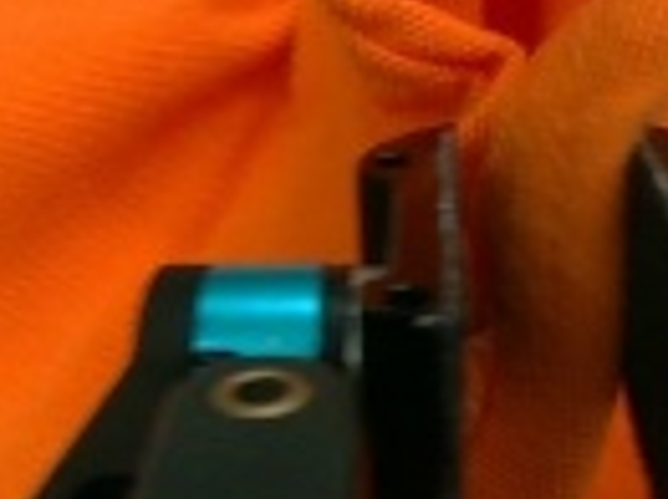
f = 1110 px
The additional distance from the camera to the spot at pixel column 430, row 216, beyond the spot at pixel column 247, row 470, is 3 centimeters.
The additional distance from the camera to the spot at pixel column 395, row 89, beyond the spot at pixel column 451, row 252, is 4 centimeters.
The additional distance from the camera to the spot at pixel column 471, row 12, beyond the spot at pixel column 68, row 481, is 6 centimeters.
